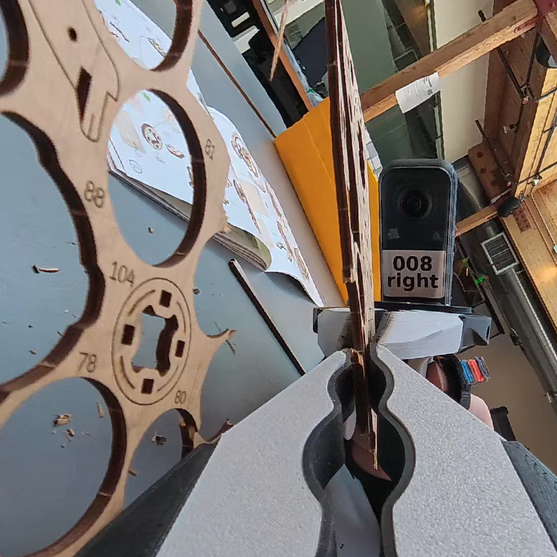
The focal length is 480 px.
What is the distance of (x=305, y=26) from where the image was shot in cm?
572.5

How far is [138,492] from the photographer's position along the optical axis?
0.437 ft

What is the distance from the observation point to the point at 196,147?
106 mm

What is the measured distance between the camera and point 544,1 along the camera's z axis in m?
4.607

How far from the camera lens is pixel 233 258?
318 mm

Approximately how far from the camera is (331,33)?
0.480 ft
